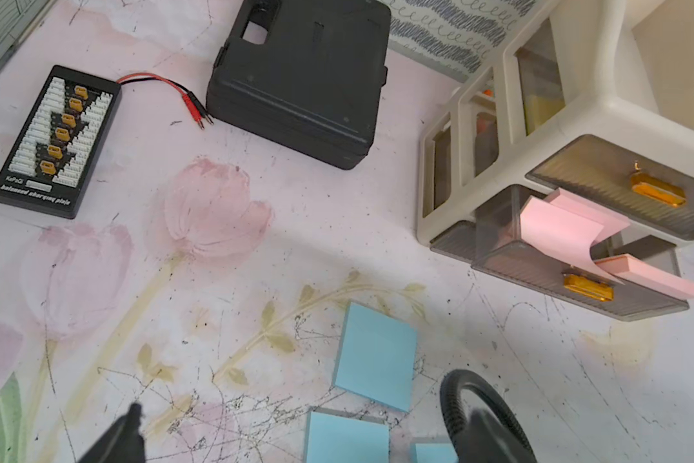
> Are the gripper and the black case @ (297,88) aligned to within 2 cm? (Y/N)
N.
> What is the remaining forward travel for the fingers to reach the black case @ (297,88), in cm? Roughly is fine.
Roughly 40 cm ahead of the tips.
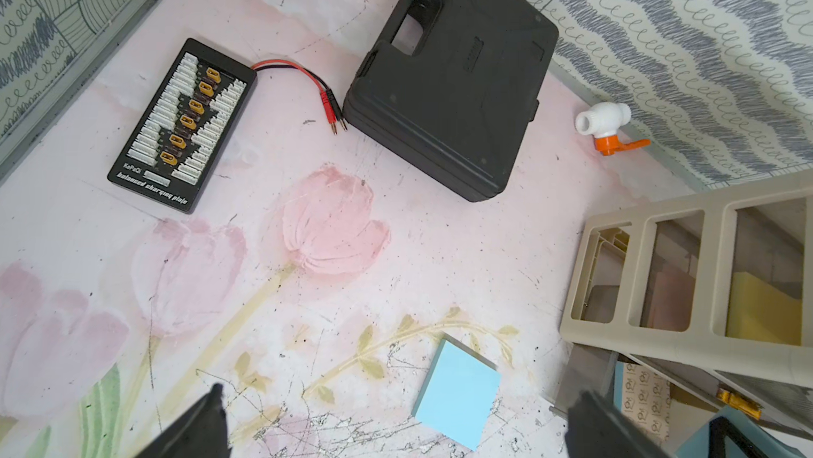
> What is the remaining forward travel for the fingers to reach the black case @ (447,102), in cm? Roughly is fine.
Roughly 31 cm ahead of the tips.
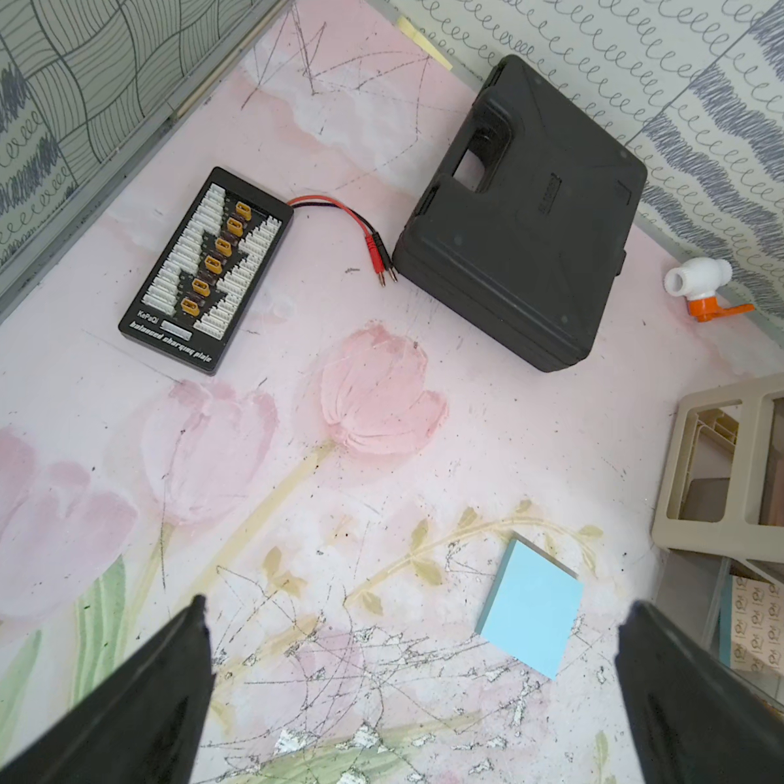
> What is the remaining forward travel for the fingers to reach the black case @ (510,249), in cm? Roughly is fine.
Roughly 31 cm ahead of the tips.
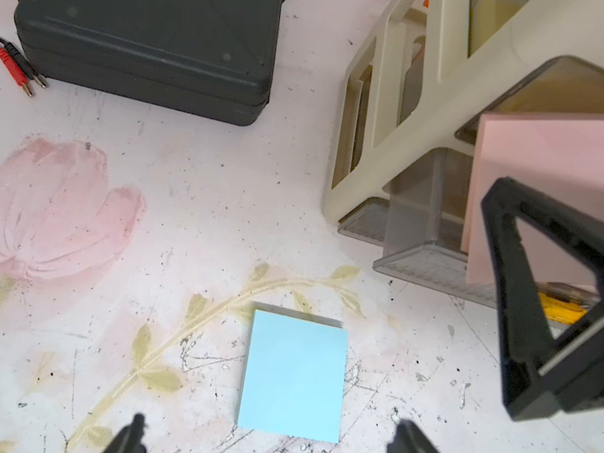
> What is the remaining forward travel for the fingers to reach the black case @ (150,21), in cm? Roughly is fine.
Roughly 27 cm ahead of the tips.
